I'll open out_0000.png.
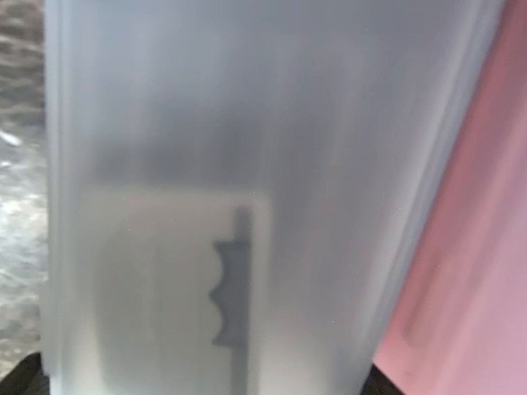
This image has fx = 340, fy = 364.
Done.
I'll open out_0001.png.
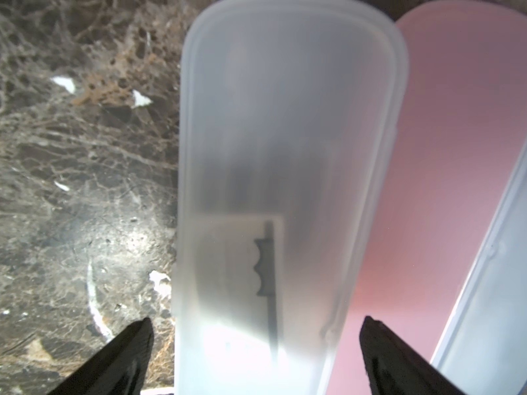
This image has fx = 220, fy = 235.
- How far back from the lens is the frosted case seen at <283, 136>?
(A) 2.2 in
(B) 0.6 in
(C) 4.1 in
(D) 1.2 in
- C
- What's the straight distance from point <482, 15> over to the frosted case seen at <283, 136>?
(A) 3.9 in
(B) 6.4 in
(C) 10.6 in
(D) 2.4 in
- A
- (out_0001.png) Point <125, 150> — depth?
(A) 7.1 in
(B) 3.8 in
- B
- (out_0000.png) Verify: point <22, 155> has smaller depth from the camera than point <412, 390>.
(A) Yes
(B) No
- A
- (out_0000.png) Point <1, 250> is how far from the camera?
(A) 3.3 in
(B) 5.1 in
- A
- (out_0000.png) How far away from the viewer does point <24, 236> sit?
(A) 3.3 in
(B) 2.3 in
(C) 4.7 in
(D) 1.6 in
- A
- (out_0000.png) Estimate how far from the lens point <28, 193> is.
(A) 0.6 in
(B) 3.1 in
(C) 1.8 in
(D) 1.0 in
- B
